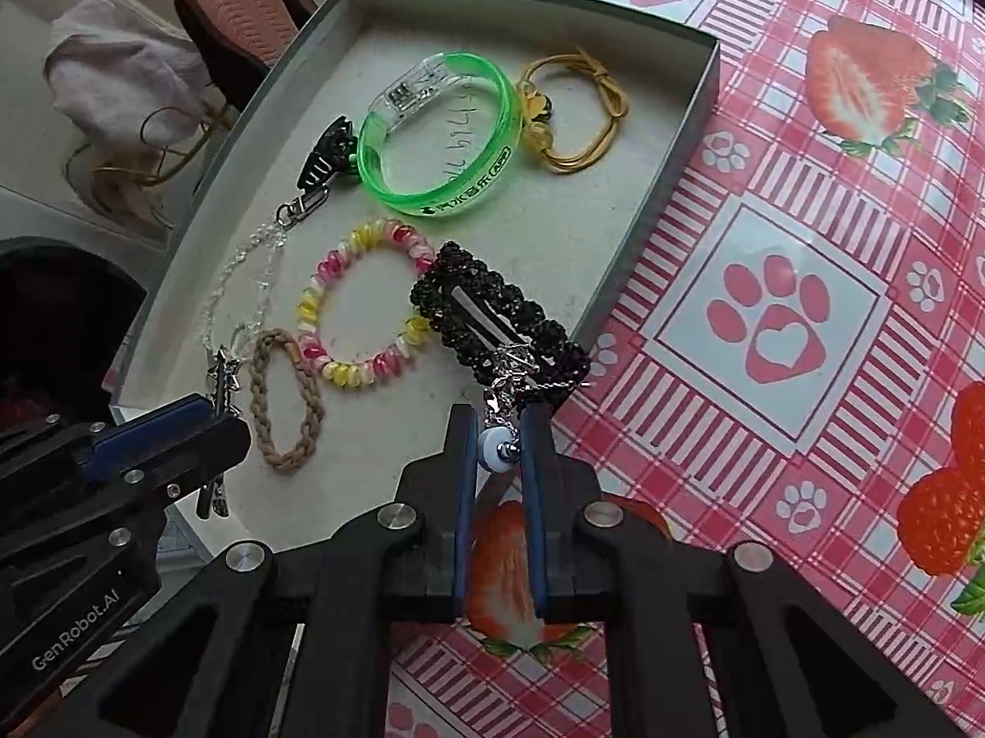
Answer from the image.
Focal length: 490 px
1. check: width of the black beaded hair clip near (514, 330) < 7 centimetres?
A) No
B) Yes
B
2. Which sits closer to the camera, the black beaded hair clip near (514, 330) or the tray near (567, 239), in this frame?
A) the black beaded hair clip
B) the tray
A
